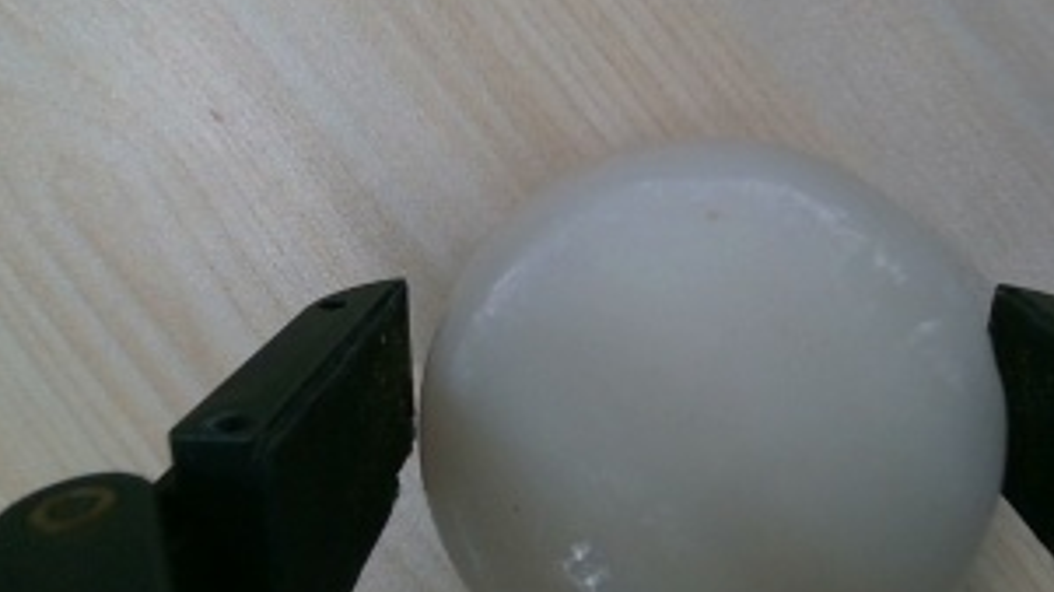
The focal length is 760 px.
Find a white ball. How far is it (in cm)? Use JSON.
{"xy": [716, 436], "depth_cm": 7.8}
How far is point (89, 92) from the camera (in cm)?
11.3
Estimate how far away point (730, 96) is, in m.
0.111
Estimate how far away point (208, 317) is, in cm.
11.5
